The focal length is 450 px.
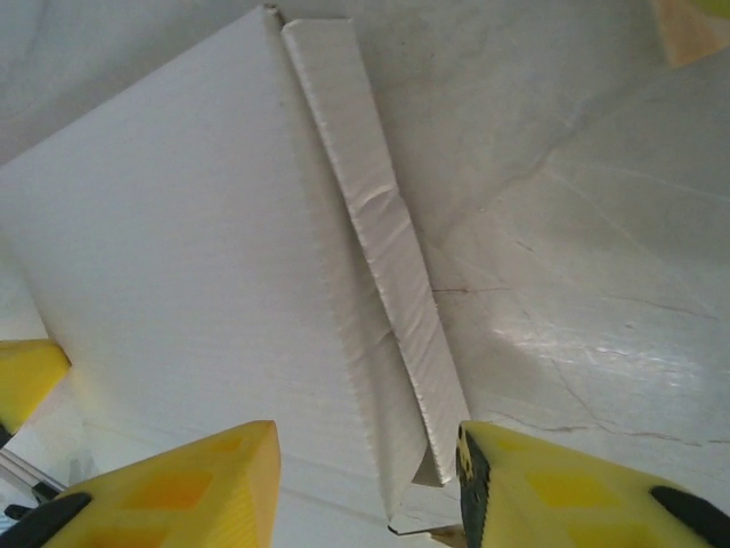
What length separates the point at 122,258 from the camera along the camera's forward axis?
14.4cm

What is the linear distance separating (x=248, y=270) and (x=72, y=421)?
1.154ft

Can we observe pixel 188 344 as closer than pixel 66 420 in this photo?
Yes

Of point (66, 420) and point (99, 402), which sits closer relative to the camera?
point (99, 402)

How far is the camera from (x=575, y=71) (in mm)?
101

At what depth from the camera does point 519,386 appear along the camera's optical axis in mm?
141

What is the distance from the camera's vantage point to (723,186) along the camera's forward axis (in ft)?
0.314

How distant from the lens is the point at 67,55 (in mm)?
187

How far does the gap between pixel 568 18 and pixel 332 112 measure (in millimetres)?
56

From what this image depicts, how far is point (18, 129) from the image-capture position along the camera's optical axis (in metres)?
0.229

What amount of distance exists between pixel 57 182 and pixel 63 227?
1.8cm

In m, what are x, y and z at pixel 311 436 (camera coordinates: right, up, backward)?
(-0.013, -0.045, -0.126)

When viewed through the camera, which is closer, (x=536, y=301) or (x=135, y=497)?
(x=135, y=497)

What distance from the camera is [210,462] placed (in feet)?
0.239

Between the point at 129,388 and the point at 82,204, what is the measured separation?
0.081m

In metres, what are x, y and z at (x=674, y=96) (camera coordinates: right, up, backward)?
(0.067, 0.038, -0.094)

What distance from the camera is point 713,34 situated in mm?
77
